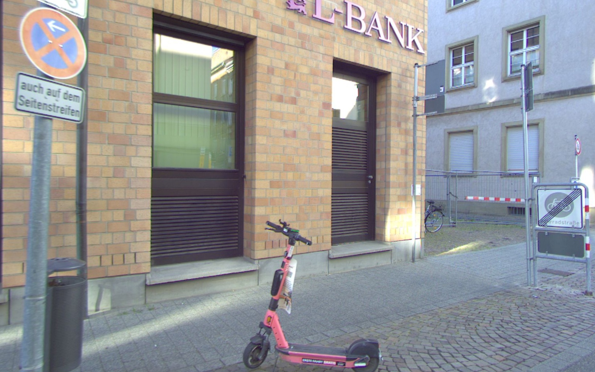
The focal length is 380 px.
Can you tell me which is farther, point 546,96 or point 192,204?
point 546,96

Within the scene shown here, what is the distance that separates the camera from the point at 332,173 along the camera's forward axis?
682 cm

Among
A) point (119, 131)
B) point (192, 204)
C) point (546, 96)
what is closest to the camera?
point (119, 131)

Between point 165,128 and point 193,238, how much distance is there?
1559 millimetres

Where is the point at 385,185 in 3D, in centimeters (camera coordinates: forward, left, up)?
(736, -169, 1)

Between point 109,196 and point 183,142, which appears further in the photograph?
point 183,142

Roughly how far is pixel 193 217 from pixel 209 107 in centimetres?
157

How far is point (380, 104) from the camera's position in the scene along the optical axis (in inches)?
292

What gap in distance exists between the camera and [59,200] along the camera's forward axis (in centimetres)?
408

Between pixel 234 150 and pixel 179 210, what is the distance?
1217 mm

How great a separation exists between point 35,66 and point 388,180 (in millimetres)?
6137

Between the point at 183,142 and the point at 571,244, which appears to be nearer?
the point at 183,142

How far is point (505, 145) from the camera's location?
1777 centimetres

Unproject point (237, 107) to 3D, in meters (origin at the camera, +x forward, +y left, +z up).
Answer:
(5.69, 0.91, 1.15)

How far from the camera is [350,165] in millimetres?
7341

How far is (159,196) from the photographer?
5005 mm

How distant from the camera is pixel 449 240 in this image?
1022cm

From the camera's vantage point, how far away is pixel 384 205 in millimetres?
7355

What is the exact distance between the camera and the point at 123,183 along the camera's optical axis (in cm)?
440

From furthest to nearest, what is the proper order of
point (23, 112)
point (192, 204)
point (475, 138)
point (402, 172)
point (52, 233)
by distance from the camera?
1. point (475, 138)
2. point (402, 172)
3. point (192, 204)
4. point (52, 233)
5. point (23, 112)

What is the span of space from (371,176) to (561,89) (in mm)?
12945

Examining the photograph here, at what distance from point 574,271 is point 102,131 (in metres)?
8.35

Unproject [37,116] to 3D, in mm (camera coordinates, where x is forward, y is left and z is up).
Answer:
(2252, 1605, 412)
